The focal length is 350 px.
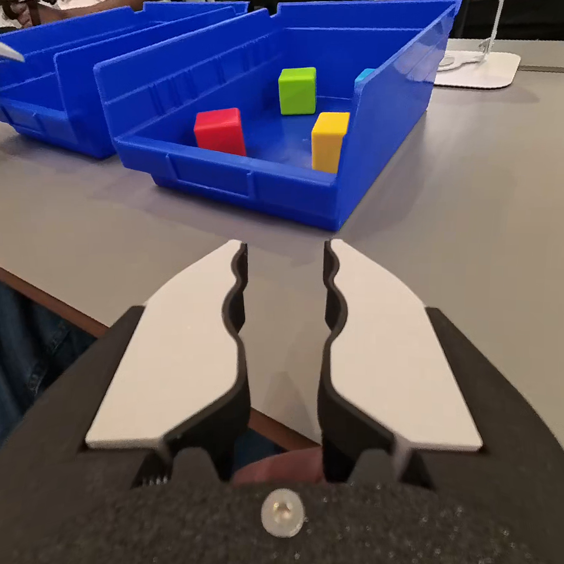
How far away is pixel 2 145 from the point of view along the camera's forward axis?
439mm

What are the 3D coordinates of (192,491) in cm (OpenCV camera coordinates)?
(-1.3, 3.0, 5.3)

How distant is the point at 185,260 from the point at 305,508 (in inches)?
8.53

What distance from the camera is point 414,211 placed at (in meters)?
0.266

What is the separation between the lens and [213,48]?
34.6cm

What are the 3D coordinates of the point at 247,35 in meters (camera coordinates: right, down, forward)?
(-0.038, -0.276, 0.381)

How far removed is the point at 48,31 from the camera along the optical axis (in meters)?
0.461

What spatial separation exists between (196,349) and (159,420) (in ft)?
0.060

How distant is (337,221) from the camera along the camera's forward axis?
0.799 feet

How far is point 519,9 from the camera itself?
55.28 inches

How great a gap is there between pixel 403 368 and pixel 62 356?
341mm

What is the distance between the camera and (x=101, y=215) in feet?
0.990

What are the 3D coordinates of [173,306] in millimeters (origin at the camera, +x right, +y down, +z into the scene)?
(-28, 6, 93)

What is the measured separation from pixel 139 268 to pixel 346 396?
0.214 meters

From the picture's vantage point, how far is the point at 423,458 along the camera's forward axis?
2.40 inches

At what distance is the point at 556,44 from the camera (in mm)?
537
